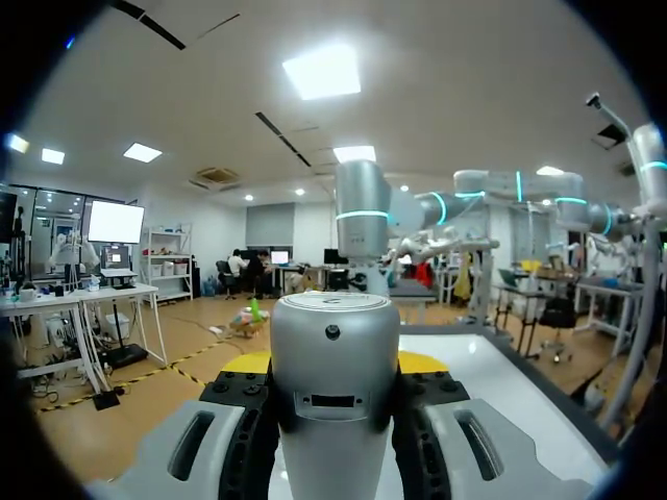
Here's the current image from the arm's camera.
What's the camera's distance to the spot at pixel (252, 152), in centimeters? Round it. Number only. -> 294
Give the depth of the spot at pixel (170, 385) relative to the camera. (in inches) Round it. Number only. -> 44
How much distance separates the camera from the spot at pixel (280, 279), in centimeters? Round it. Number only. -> 510
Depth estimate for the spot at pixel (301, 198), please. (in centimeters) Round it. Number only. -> 507
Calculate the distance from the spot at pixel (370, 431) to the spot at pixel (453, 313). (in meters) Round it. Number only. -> 4.05
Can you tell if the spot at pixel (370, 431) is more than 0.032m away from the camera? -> yes
